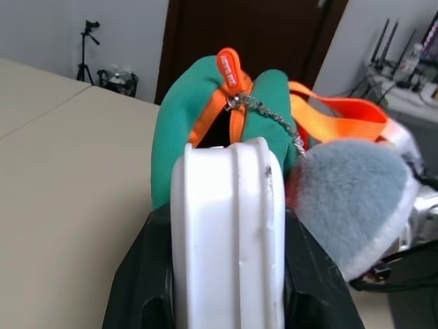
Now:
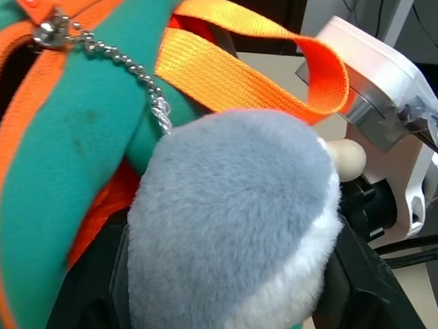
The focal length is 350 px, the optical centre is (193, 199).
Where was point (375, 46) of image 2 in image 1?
[390, 132]
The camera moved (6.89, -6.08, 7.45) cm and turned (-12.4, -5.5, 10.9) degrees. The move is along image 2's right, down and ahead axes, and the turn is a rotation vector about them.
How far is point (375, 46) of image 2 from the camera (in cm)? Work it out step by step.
Same point in image 1: (390, 132)
Lens distortion: small
Corrected for the turn = (390, 132) rotated by (12.4, 5.5, -10.9) degrees = (429, -5)
Parallax in x = 429 - 375 = 54 px
Pixels from centre = 429 - 193 = 236 px
Depth = (focal length * move right - pixels from centre * move ahead) / parallax = (350 * 6.89 - 236 * 7.45) / 54 = (2411.5 - 1758.2) / 54 = 653.3 / 54 = 12.1 cm
